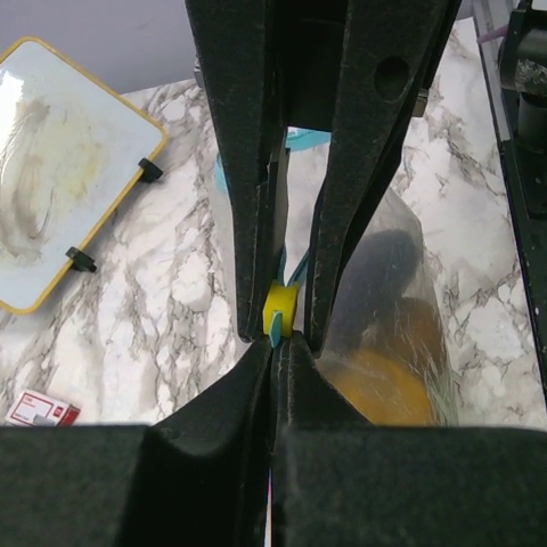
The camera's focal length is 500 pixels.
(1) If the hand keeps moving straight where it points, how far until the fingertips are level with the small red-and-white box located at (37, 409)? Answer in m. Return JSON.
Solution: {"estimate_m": 0.134}
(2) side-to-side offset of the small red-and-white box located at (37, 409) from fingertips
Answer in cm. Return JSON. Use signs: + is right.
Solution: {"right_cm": -25.4}
